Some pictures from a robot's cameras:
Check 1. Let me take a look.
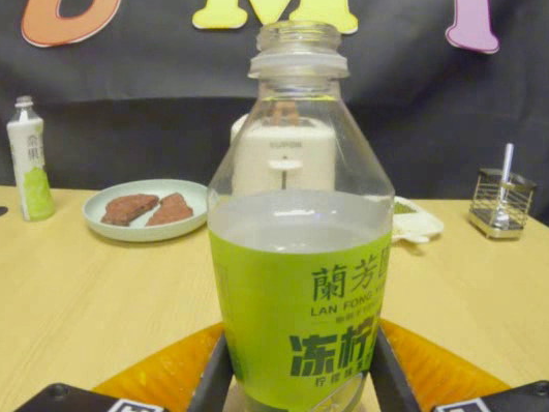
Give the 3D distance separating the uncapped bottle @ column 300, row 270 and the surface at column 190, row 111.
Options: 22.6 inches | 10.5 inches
22.6 inches
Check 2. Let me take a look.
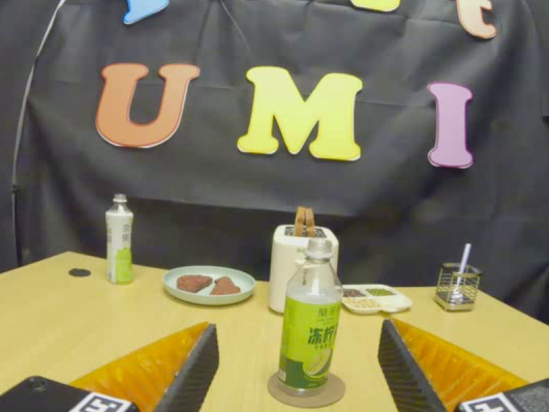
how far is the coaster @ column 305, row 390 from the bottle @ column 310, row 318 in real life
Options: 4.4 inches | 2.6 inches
4.4 inches
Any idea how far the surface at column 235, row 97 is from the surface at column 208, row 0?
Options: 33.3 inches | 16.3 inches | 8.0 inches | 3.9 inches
16.3 inches
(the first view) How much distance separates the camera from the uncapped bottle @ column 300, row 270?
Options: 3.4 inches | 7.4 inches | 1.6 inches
3.4 inches
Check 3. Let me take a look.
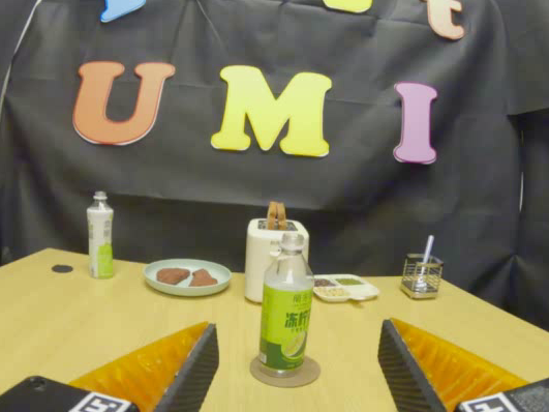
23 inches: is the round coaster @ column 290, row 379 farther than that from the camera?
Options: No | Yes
No
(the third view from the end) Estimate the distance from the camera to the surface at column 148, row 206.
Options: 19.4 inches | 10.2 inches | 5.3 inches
19.4 inches
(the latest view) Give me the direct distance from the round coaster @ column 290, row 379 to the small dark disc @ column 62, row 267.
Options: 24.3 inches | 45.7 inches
24.3 inches
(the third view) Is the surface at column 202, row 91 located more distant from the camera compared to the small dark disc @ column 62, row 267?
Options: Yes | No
Yes
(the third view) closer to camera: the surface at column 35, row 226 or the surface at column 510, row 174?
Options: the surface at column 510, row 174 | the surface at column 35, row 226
the surface at column 35, row 226
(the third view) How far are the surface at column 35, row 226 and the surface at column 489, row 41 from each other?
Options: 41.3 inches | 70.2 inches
70.2 inches
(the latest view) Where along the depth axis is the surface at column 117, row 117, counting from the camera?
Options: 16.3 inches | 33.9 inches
33.9 inches
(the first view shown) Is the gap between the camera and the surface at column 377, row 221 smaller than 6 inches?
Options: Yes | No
Yes
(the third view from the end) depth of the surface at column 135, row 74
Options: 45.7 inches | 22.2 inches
22.2 inches
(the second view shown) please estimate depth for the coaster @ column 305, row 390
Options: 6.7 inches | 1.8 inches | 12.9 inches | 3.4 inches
12.9 inches
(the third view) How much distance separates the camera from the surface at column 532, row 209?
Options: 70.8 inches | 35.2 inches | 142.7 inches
35.2 inches
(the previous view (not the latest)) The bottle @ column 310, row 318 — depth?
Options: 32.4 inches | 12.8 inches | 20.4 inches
12.8 inches
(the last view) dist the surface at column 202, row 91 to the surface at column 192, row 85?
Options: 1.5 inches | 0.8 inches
1.5 inches
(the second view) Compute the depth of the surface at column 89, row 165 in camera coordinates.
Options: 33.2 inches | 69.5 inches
33.2 inches
